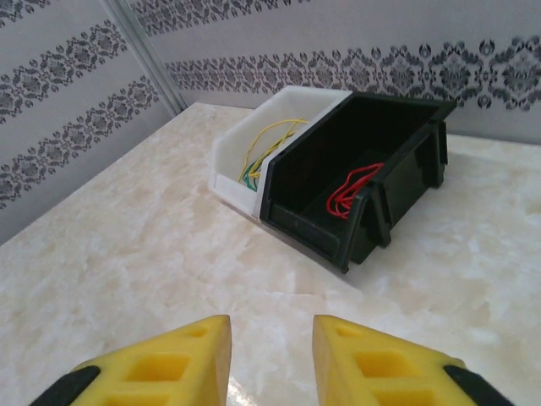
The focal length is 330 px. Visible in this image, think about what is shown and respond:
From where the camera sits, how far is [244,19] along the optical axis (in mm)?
510

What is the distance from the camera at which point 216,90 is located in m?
0.715

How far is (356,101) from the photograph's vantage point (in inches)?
14.88

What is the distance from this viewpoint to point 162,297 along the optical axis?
37.6 cm

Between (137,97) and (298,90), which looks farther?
(137,97)

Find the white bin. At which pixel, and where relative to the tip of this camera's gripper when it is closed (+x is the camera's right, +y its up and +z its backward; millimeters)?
(237, 160), offset (-46, 98, -359)

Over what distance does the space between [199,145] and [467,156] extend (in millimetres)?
454

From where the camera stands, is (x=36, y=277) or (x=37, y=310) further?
(x=36, y=277)

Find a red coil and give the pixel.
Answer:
[355,188]

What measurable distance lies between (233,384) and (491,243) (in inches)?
9.60

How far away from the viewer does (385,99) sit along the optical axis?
34.8cm

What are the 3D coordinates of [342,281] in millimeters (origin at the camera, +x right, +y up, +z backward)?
(66, -68, -303)

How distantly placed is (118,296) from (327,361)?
0.394 meters

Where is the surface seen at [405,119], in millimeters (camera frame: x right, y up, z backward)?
(140, 90, -344)

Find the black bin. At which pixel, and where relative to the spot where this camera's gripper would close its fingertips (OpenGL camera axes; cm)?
[308, 227], offset (3.5, 1.6, -21.4)

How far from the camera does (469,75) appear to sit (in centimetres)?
33.7

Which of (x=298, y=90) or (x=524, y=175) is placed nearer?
(x=524, y=175)

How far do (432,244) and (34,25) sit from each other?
81.4 cm

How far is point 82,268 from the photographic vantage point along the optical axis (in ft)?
1.585

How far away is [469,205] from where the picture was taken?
0.309m
